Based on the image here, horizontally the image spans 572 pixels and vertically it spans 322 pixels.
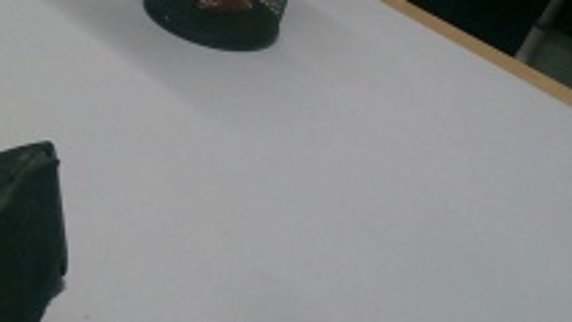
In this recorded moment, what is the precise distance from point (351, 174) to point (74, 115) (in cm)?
12.3

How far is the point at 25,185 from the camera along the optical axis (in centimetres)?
7.6

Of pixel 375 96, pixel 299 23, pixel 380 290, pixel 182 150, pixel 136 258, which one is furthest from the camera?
pixel 299 23

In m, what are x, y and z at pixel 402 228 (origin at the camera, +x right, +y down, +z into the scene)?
(0.049, 0.028, 0.251)

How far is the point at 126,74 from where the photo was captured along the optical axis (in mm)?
278

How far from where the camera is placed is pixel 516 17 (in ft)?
5.418

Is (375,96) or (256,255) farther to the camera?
(375,96)

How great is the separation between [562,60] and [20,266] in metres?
1.789

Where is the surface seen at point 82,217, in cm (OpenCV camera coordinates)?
(-6.9, 1.9, 20.1)

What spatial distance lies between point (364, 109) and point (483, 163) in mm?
70

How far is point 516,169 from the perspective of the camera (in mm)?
322

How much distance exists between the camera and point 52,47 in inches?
10.87

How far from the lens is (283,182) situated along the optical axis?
25.0 cm

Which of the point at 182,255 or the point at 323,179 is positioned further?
the point at 323,179

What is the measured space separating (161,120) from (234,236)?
2.83 inches

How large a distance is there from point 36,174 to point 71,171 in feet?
0.477

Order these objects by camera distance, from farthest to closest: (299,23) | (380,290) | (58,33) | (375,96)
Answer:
(299,23) > (375,96) > (58,33) > (380,290)

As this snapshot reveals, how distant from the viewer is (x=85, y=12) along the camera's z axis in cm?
31.3

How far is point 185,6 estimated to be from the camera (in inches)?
12.41

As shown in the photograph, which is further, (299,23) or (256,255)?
(299,23)

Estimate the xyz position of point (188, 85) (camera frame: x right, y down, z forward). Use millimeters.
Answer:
(-48, -38, 288)

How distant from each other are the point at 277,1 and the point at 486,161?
145mm

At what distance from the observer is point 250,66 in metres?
0.323
